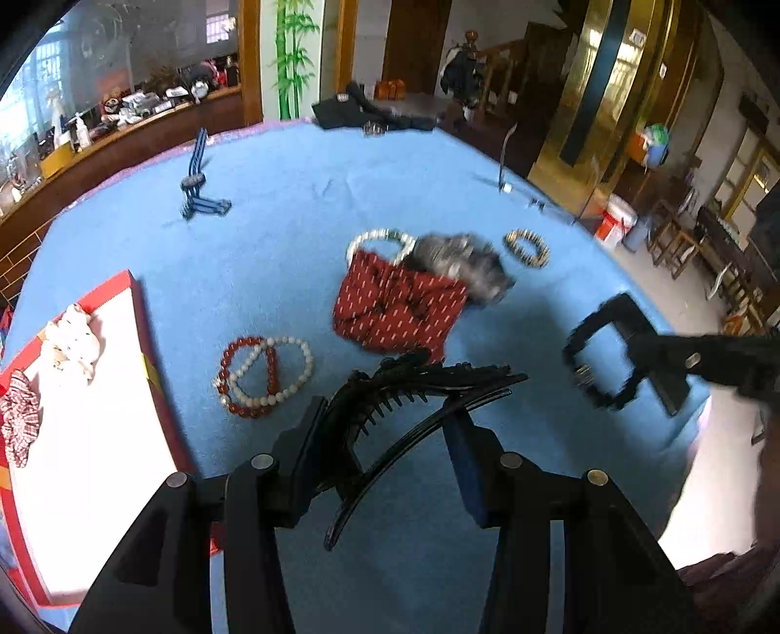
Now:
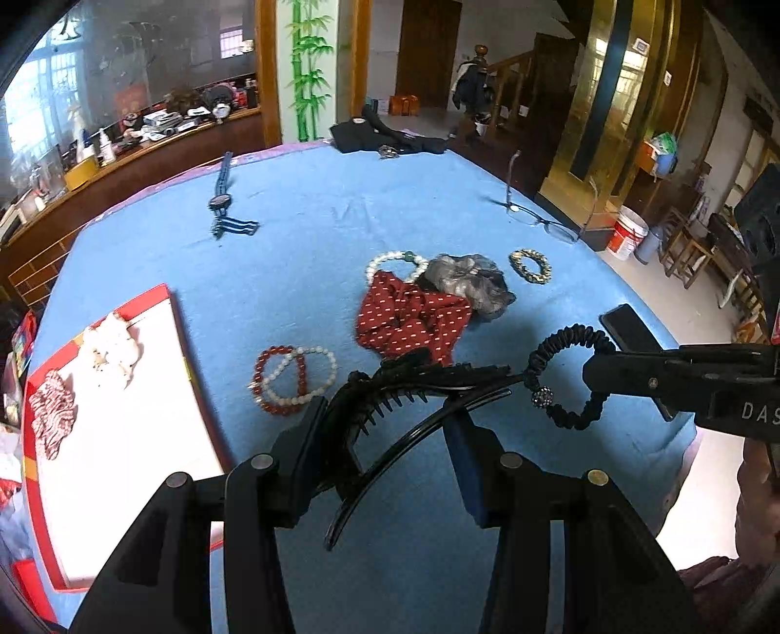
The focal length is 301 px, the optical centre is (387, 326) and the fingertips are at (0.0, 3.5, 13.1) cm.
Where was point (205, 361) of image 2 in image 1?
[168, 356]
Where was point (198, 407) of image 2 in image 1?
[155, 408]
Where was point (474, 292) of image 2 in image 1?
[469, 274]
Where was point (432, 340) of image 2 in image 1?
[421, 328]
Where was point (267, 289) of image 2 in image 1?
[239, 274]
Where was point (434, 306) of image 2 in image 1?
[423, 290]
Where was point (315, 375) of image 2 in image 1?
[288, 371]
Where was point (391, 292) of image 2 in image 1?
[374, 275]
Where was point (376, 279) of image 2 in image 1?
[357, 260]
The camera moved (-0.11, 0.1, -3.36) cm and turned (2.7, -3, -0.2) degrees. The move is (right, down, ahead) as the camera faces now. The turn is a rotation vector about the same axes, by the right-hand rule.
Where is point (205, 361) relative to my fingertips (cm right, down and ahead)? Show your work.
Same point in image 1: (168, 356)
Lens distortion: too large to triangulate
Estimated depth ≈ 24.0 cm
Right of the camera ≈ -16.8 cm
Down from the camera ≈ 3.2 cm
From the fingertips = (right, down, depth) - fingertips = (-16.8, 3.2, 24.0) - (0.0, 3.5, 13.1) = (-16.8, -0.3, 10.9) cm
Is that point where the fingertips would close? no
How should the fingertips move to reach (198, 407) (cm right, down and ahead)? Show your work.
Same point in image 1: (155, 408)
Lens distortion: too large to triangulate
Estimated depth ≈ 19.1 cm
Right of the camera ≈ -14.5 cm
Down from the camera ≈ 6.2 cm
From the fingertips = (right, down, depth) - fingertips = (-14.5, 6.2, 19.1) - (0.0, 3.5, 13.1) = (-14.5, 2.7, 6.0) cm
Is that point where the fingertips would close? no
